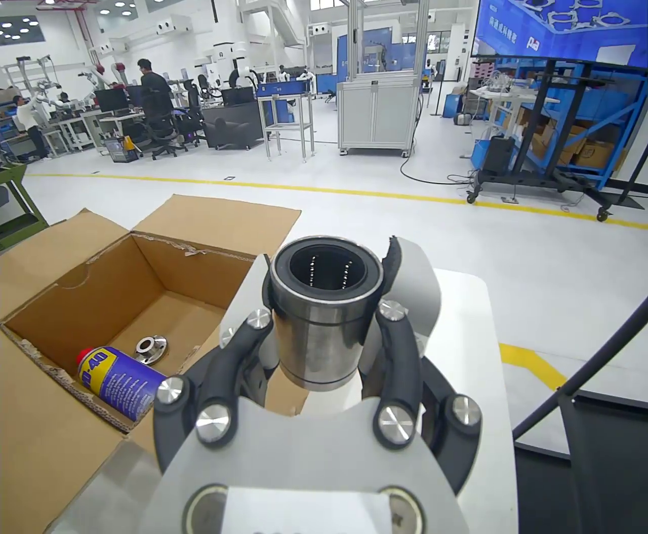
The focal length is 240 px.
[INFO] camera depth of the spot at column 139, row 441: 0.184 meters.
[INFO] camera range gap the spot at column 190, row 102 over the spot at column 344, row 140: 0.742 meters.
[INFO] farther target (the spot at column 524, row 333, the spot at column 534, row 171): The spot at column 534, row 171.
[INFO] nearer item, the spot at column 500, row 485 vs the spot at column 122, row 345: The spot at column 500, row 485.
